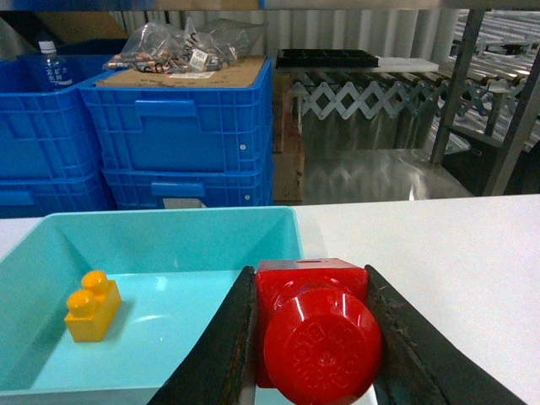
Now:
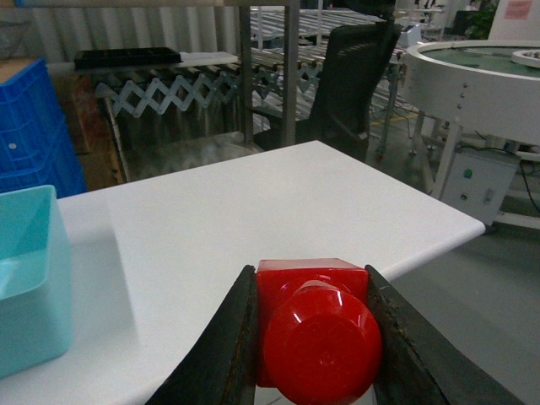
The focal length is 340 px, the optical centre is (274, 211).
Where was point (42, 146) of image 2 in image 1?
[262, 148]
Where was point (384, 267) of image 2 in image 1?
out of view
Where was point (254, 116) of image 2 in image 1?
[451, 136]
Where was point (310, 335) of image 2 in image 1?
moved
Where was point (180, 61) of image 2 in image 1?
[376, 65]
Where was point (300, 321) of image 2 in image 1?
moved
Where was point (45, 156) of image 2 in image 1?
[263, 158]
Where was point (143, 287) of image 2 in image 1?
hidden
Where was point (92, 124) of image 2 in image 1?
[287, 124]
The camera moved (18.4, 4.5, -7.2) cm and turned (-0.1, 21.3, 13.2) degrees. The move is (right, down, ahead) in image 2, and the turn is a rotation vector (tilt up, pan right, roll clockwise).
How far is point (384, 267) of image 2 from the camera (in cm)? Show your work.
Same point in image 1: out of view, so can't triangulate
Depth by eye ~ 51.0 cm
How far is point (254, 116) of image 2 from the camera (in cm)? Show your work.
Same point in image 1: (451, 136)
Lens distortion: small
With the camera's turn undone = (451, 136) rotated by (0.1, -21.3, -13.2) degrees = (293, 122)
Parallax in x = 293 - 254 = 39 px
Pixels from centre = 293 - 274 = 19 px
Depth = (focal length * move right - pixels from centre * move ahead) / parallax = (340 * 18.4 - 19 * (-7.2)) / 39 = (6256 - (-136.8)) / 39 = 6392.8 / 39 = 163.9 cm
